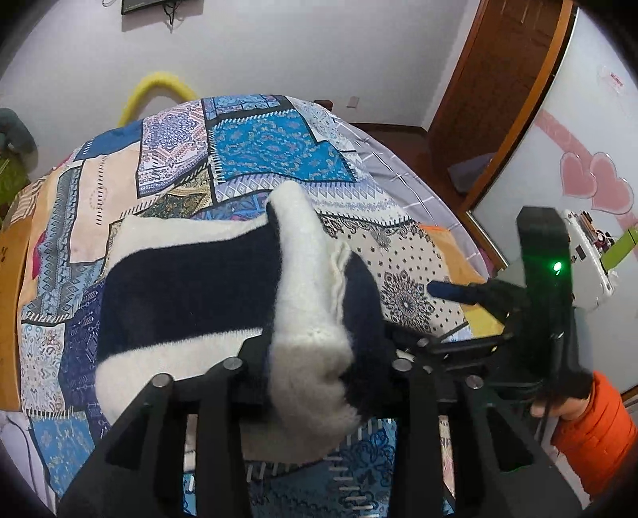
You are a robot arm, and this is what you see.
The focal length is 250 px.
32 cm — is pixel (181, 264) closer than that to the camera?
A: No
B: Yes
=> B
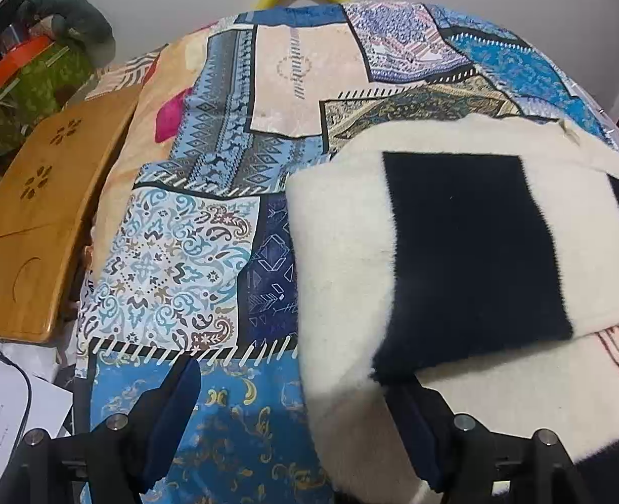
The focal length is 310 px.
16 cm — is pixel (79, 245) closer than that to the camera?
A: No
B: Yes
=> A
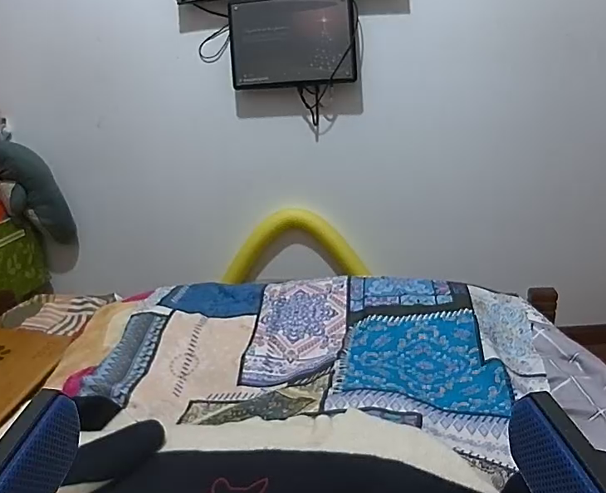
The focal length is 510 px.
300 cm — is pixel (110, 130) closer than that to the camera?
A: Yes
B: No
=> A
